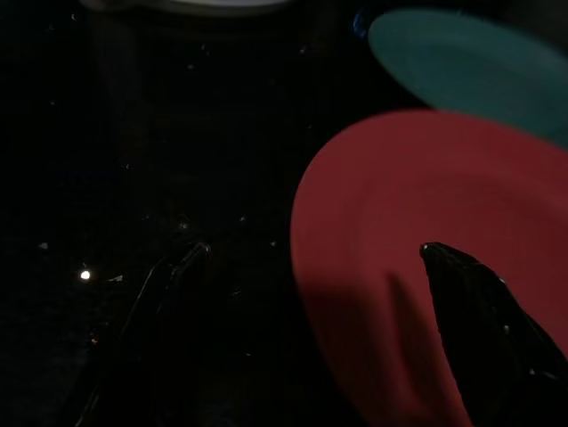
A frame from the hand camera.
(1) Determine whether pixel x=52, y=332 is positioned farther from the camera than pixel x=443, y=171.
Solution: no
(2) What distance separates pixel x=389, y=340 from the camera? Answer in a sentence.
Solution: The distance from the camera to pixel x=389, y=340 is 12.9 cm.
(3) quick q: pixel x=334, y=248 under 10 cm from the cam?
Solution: no
